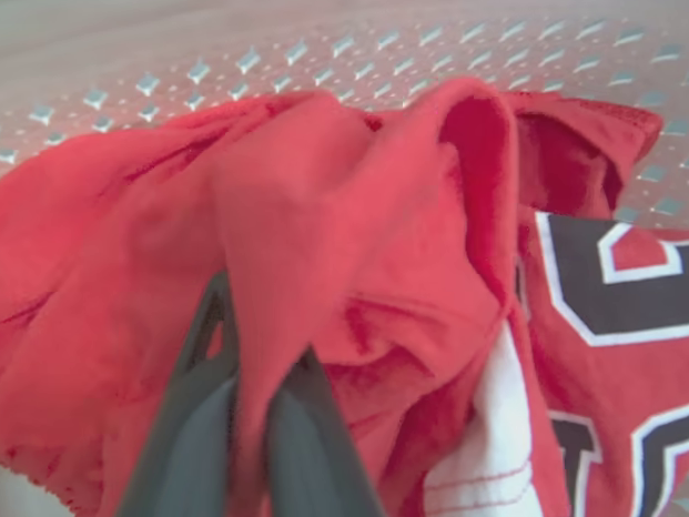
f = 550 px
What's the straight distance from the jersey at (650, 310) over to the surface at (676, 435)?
1.2in

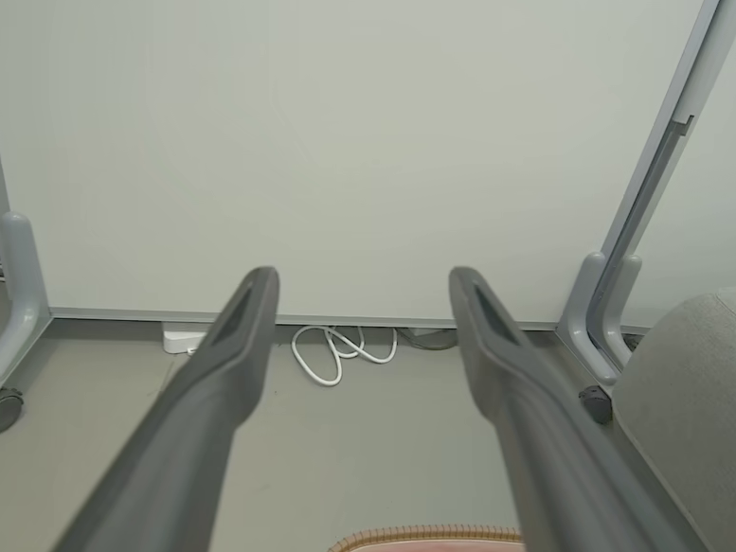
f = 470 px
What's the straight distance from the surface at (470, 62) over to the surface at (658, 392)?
20.0in

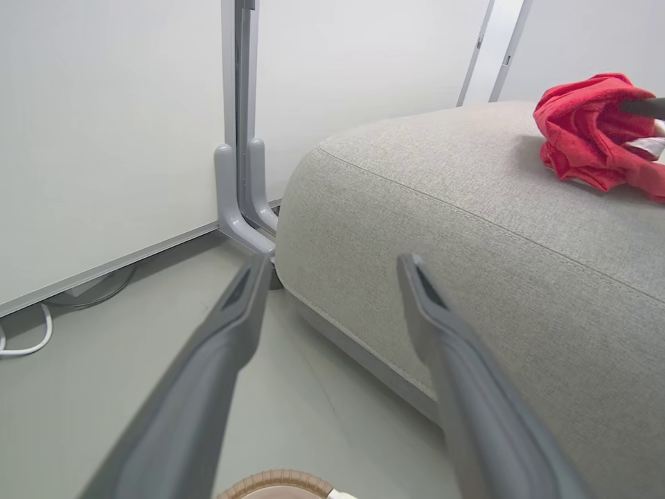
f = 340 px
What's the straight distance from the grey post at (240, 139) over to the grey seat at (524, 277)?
23.0in

